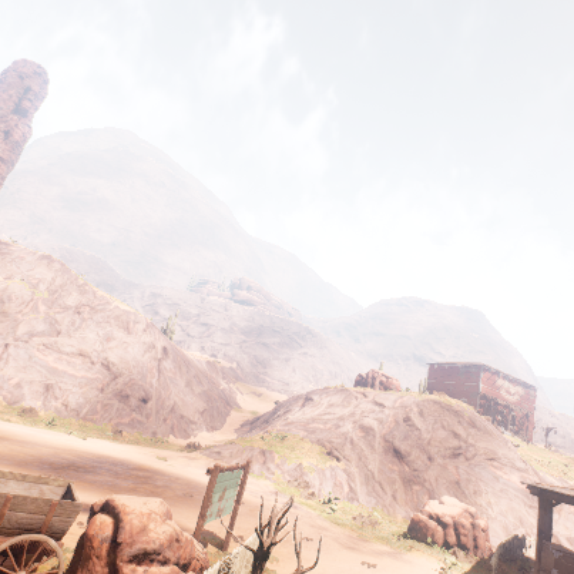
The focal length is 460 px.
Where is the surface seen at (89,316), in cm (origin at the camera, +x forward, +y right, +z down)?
(4036, -1653, 237)

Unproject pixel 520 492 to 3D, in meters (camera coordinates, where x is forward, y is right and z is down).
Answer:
(30.09, 15.59, 13.53)

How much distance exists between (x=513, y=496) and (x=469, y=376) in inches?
865

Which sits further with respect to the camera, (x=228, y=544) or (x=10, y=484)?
(x=228, y=544)

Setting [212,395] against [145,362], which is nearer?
[145,362]

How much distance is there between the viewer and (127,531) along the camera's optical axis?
26.2 ft

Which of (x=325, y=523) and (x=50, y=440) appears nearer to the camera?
(x=325, y=523)

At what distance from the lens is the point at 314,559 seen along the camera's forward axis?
14820 millimetres

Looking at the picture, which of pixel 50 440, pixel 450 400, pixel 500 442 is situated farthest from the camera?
pixel 450 400

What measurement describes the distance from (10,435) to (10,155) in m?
55.7

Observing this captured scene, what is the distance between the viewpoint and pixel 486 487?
29723 mm

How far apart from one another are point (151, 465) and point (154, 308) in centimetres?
5400

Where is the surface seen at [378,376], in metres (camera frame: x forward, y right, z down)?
(43.17, 8.77, 8.36)

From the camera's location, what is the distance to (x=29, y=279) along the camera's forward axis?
142ft

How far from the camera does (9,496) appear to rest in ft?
25.5

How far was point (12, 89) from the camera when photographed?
66258 millimetres

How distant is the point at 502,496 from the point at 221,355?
45674mm

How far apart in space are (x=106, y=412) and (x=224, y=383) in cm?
2178

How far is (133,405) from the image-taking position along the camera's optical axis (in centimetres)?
3661

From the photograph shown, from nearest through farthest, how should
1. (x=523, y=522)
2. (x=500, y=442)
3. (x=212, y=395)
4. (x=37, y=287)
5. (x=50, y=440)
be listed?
(x=50, y=440) → (x=523, y=522) → (x=500, y=442) → (x=37, y=287) → (x=212, y=395)

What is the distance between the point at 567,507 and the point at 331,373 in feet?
146

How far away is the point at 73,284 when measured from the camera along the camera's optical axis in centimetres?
4428

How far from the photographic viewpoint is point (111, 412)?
3510 centimetres
